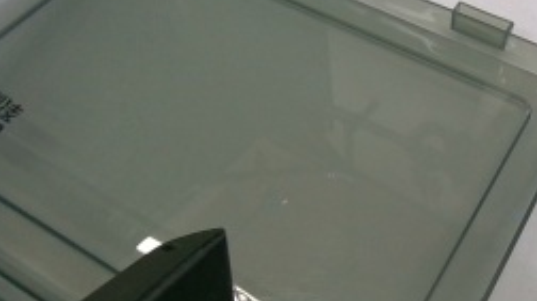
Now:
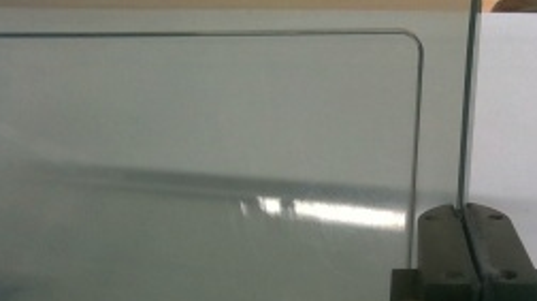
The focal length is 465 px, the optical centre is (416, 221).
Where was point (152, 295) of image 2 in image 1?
[127, 137]
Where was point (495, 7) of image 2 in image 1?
out of view
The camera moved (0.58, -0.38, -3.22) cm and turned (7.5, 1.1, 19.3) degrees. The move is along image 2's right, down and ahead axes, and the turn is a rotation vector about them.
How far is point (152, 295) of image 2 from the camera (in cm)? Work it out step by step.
In image 1: (127, 137)
Lens distortion: small
Without the rotation = (127, 137) rotated by (-7.5, -1.1, -19.3) degrees = (113, 299)
Parallax in x = 113 - 152 = -39 px
Pixels from centre = 113 - 416 = -303 px
Depth = (focal length * move right - pixels from centre * move ahead) / parallax = (465 * 0.58 - (-303) * (-3.22)) / (-39) = (269.7 - 975.66) / (-39) = -705.96 / (-39) = 18.1 cm
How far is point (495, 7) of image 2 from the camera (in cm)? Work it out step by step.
In image 1: out of view, so can't triangulate
Estimated depth: about 24.4 cm
